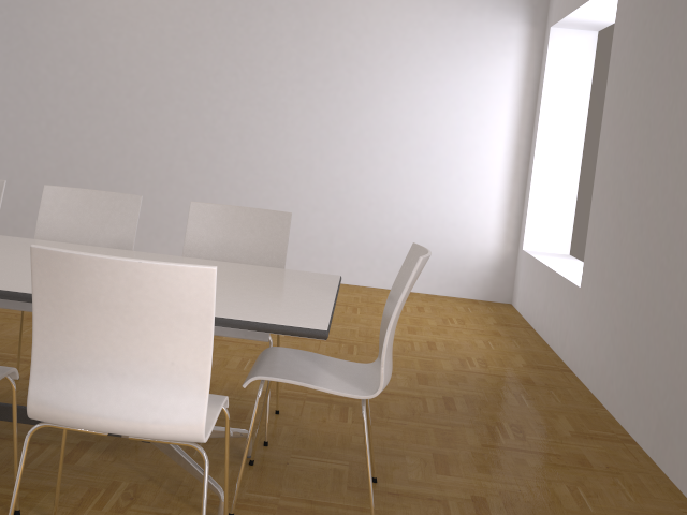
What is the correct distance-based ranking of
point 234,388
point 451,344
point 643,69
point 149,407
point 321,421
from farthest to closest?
point 451,344 → point 643,69 → point 234,388 → point 321,421 → point 149,407

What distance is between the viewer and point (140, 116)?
867cm

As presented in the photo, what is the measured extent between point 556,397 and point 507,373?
49 centimetres

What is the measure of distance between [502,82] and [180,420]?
6.69m

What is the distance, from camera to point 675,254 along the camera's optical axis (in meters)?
4.41

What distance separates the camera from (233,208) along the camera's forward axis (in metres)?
4.37

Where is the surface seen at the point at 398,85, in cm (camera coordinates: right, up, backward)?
(50, 155, -857)

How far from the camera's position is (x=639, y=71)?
532 centimetres

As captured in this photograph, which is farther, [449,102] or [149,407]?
[449,102]

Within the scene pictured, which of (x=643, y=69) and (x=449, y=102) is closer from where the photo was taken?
(x=643, y=69)

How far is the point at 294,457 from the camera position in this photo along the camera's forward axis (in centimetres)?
383

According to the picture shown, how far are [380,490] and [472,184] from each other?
539 cm

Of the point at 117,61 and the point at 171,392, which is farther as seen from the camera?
the point at 117,61

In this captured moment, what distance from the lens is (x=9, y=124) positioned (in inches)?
343

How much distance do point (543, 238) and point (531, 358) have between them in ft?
7.50

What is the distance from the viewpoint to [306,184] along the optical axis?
343 inches

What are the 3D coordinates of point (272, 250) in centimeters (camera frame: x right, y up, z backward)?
(-32, 3, -431)

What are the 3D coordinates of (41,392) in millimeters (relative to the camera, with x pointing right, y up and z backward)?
(-782, -350, -2431)

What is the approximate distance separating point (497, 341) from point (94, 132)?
13.9 feet

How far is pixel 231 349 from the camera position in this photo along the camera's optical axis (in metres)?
5.59

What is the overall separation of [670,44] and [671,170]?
2.24 ft

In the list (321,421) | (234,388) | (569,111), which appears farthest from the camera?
(569,111)

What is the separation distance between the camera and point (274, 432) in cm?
412
